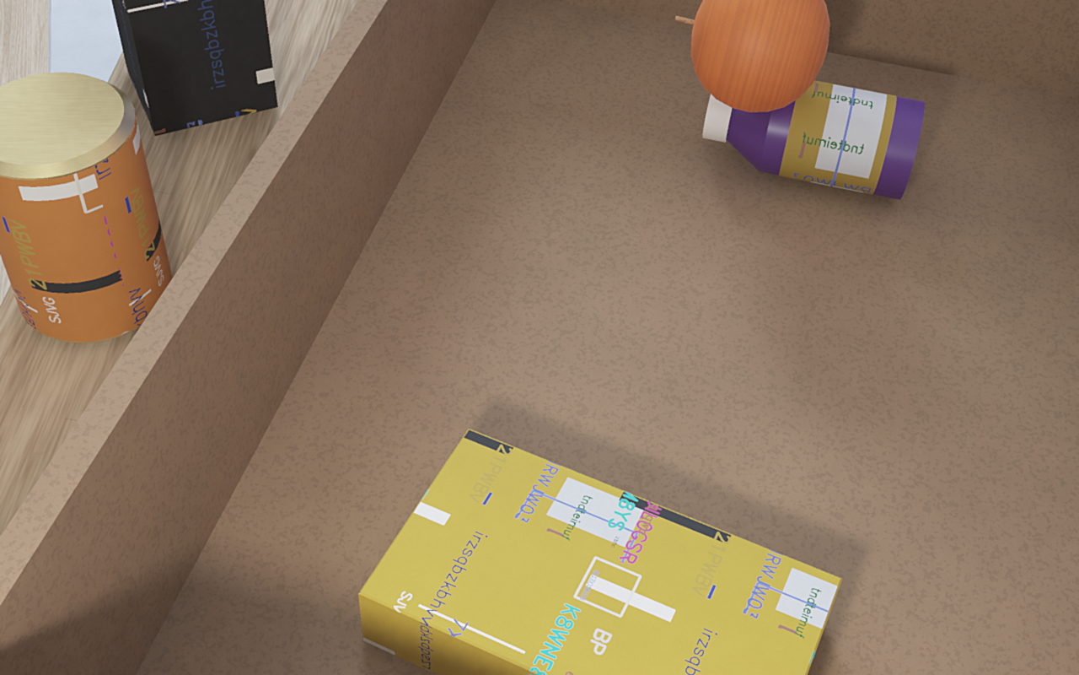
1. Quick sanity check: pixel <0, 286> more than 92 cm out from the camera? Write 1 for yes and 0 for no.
1
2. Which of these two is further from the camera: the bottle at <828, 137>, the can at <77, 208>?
bottle
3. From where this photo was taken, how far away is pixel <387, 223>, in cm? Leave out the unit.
69.3
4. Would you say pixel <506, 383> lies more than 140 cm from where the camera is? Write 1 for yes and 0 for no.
0
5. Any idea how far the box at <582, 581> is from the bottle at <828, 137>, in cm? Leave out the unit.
30.6
